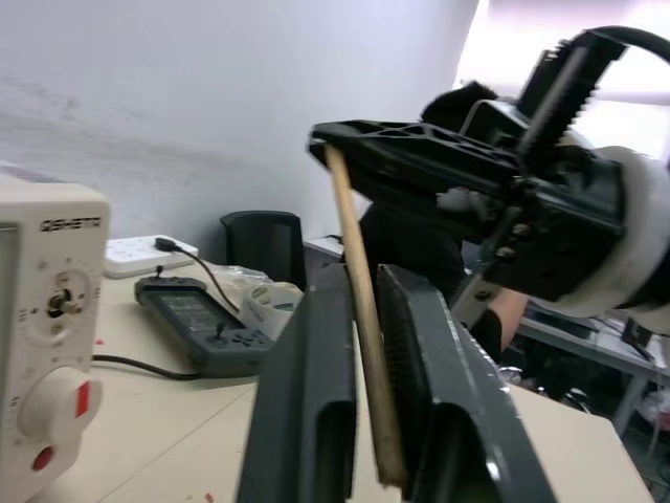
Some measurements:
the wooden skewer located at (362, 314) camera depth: 8 cm
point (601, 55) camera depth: 13 cm
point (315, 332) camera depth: 7 cm
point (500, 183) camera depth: 14 cm
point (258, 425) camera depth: 6 cm
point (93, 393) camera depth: 22 cm
